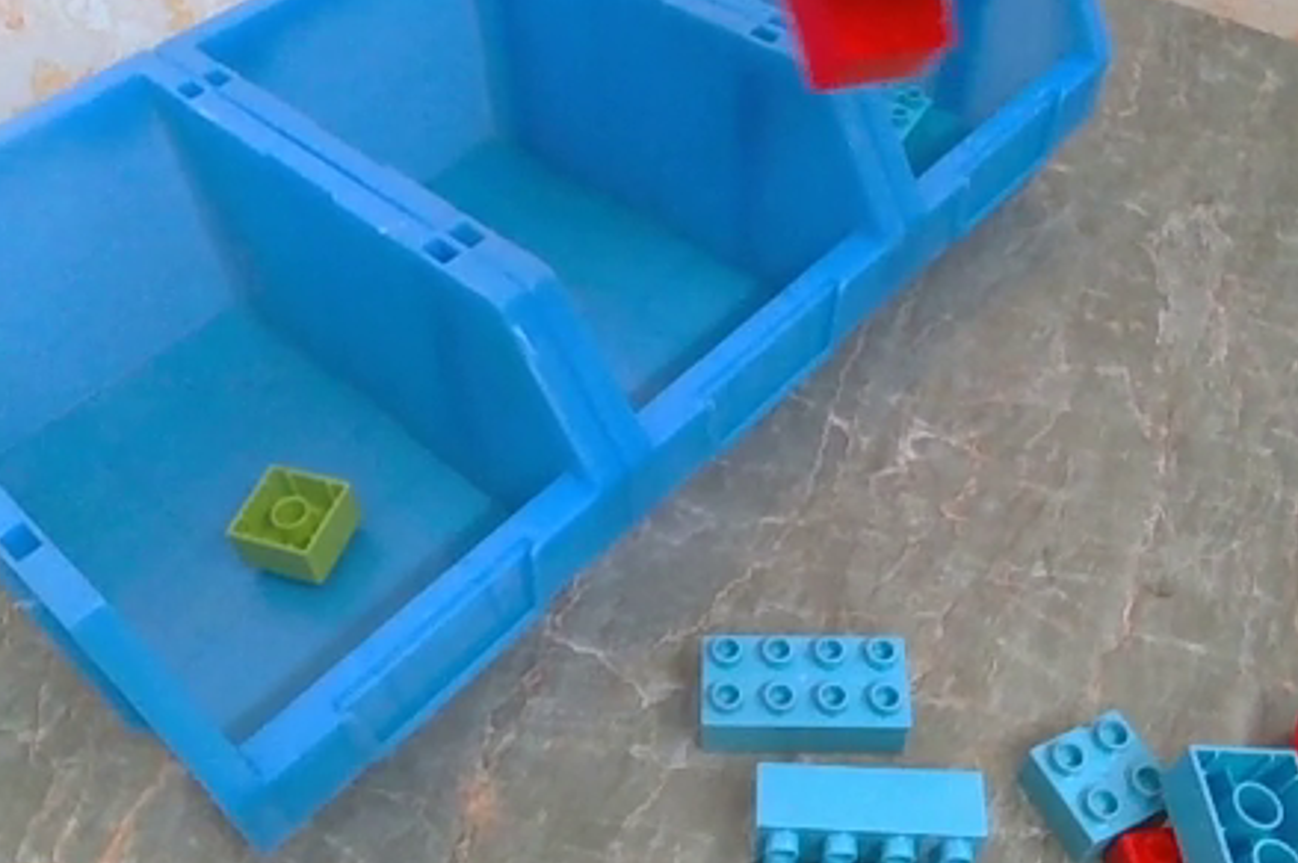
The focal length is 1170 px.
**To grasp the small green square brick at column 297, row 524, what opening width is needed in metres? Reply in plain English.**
0.038 m wide.

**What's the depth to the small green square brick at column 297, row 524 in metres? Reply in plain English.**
That's 0.397 m.

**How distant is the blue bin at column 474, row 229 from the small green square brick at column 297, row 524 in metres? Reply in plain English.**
Estimated: 0.121 m.

